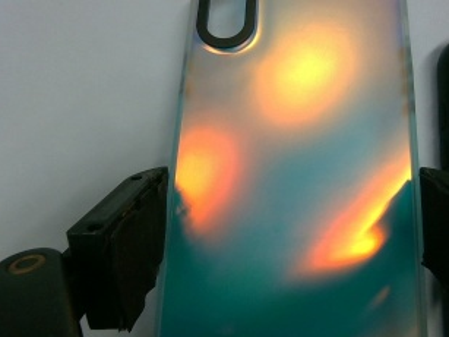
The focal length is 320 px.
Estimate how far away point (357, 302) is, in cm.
8.3
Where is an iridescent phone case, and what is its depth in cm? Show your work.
Location: (290, 277)
Edges: (176, 175), (410, 175)
Size in the image = 410 - 176 = 234 px
Physical size ≈ 6.7 cm
Distance from the camera = focal length × physical size / size in the image = 320 × 6.7 / 234 = 9.2 cm
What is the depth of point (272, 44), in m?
0.099
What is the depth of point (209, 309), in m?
0.085
